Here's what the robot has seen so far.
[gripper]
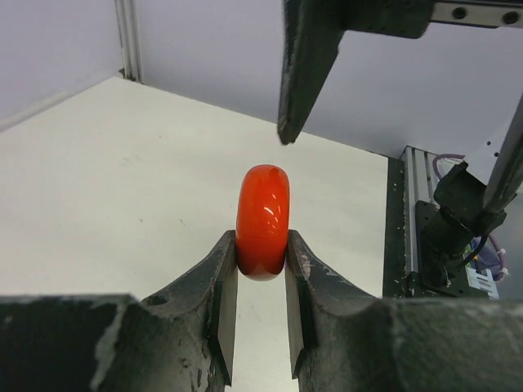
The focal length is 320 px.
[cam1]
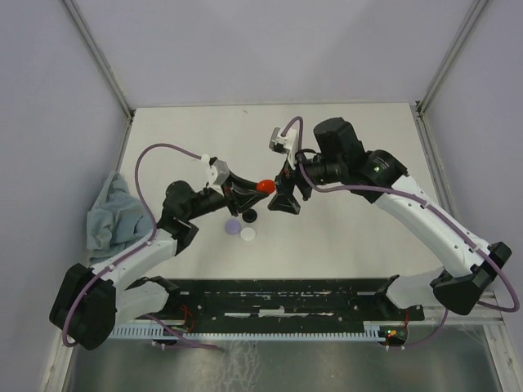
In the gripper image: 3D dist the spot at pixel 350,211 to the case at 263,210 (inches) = 18.1
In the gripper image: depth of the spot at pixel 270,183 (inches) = 4.9
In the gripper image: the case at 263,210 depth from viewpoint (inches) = 4.6
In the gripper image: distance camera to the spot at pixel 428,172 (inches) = 26.9
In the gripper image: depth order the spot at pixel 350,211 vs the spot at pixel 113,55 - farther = spot at pixel 113,55
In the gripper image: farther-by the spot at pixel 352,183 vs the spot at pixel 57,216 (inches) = 6.5
